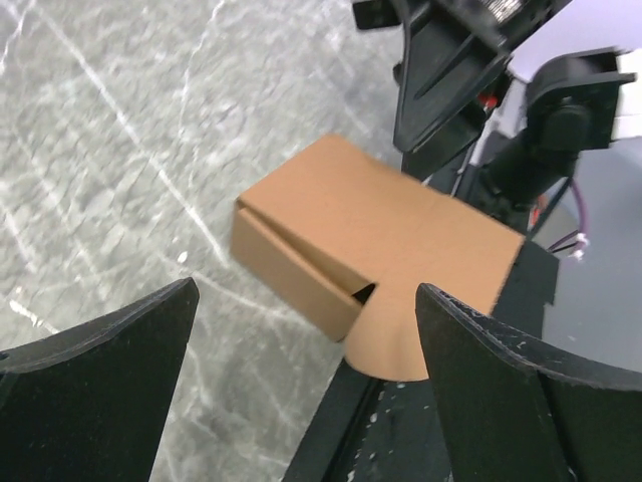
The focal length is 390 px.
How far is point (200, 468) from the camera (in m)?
0.215
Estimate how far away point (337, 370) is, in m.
0.271
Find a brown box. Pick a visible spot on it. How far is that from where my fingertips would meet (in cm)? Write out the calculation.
Where the fingertips would meet: at (304, 290), depth: about 14.9 cm
Brown box: at (335, 223), depth: about 24.4 cm
Ahead = object depth - fingertip depth = 24.4 - 14.9 = 9.5 cm
Right of the fingertips: about 1.6 cm
Down from the fingertips: about -3.0 cm
Distance = sqrt(ahead^2 + right^2 + down^2) = sqrt(9.5^2 + 1.6^2 + (-3.0)^2) = 10.1 cm
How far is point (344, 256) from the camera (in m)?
0.229
